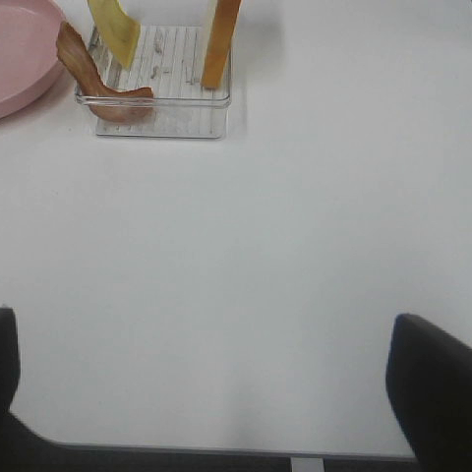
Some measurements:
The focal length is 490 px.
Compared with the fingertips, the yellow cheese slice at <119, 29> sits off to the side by 80mm to the left.
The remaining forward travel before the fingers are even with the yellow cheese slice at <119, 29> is 434mm.
